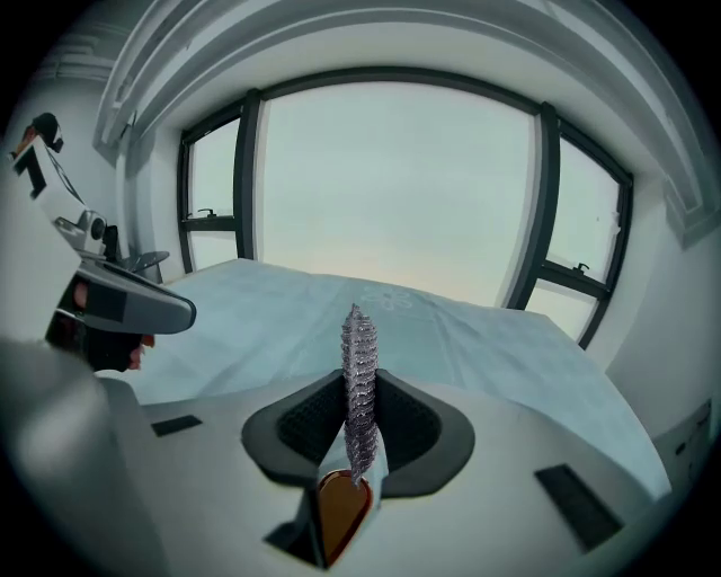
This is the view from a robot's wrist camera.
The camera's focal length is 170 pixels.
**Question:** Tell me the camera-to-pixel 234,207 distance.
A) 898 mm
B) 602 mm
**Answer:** A) 898 mm

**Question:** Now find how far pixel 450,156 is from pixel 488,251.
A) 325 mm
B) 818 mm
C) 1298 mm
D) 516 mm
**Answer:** D) 516 mm

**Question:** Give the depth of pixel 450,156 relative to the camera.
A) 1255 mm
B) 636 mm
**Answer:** B) 636 mm

